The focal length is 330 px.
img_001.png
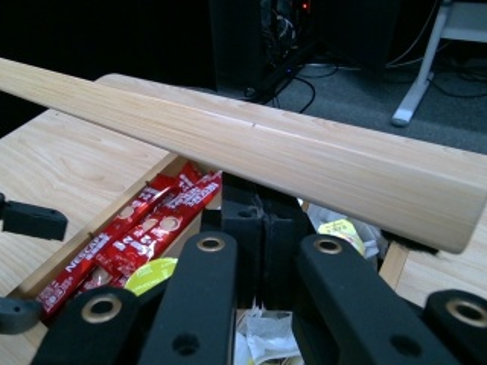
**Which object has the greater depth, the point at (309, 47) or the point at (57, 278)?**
point at (309, 47)

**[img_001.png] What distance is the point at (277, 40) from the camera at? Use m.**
1.66

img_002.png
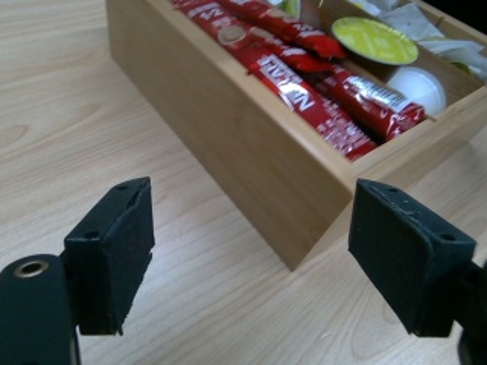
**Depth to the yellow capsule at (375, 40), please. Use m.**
0.20

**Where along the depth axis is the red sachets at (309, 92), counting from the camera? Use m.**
0.16

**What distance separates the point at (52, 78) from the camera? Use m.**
0.24

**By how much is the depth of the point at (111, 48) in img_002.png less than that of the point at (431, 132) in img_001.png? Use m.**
1.15

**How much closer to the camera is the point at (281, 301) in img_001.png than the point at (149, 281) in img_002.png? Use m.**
0.08

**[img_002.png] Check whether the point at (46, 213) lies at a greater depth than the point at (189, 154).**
nope

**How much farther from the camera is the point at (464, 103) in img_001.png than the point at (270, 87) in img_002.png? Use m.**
1.38

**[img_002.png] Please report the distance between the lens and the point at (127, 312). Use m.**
0.08

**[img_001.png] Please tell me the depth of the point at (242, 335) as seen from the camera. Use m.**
0.21

